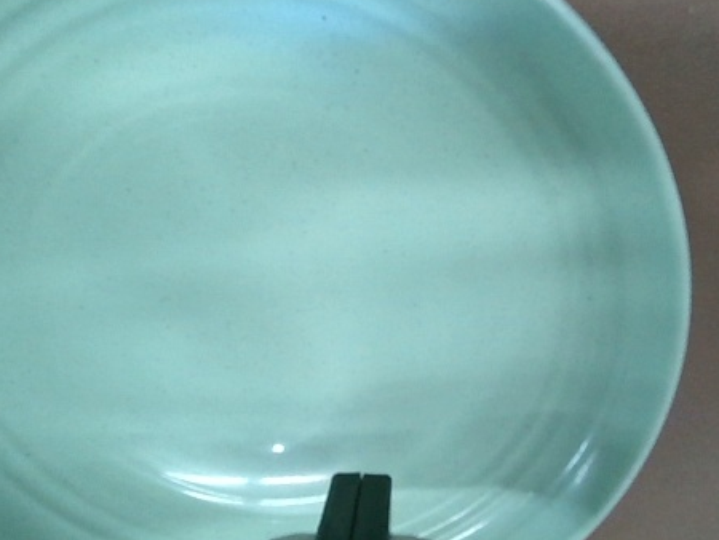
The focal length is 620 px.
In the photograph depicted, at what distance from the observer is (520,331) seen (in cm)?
15.6

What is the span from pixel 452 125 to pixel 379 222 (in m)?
0.03

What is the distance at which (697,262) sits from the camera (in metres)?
0.15

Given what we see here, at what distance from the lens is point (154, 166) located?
0.467 ft

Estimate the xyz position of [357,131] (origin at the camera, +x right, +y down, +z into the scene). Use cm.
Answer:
(0.0, -3.0, 13.8)

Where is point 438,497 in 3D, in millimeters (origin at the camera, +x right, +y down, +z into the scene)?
(23, 67, 177)

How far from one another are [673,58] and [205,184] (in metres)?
0.11

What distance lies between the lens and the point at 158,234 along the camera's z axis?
0.489 ft

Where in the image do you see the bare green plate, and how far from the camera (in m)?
(291, 221), 0.147 m

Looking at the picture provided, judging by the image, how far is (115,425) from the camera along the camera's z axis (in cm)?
17.1

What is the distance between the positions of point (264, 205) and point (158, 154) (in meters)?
0.03

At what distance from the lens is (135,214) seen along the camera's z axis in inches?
5.79

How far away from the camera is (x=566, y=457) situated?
16.0 cm

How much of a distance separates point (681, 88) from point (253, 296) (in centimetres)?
11.2

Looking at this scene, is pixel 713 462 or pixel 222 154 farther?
pixel 713 462

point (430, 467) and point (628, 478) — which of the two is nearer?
point (628, 478)

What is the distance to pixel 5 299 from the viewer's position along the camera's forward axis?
155 millimetres

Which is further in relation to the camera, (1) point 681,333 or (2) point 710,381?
(2) point 710,381
